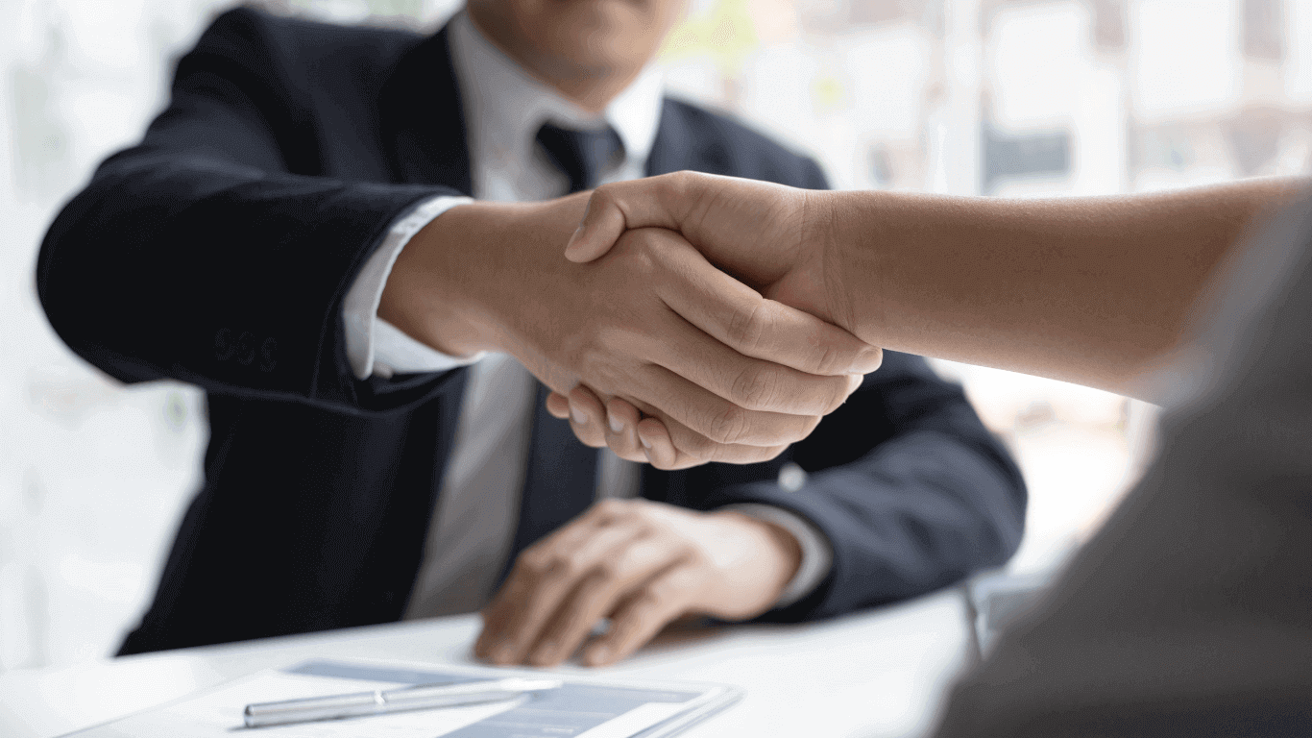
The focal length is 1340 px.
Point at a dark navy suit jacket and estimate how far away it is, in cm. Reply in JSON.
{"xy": [376, 451], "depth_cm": 77.7}
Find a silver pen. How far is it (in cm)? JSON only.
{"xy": [393, 701], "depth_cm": 49.4}
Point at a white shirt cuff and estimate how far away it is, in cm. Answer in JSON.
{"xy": [368, 294], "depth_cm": 57.5}
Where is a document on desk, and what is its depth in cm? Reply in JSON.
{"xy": [483, 719], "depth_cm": 48.5}
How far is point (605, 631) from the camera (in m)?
0.61
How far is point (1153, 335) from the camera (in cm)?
47.6
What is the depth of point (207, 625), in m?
0.79
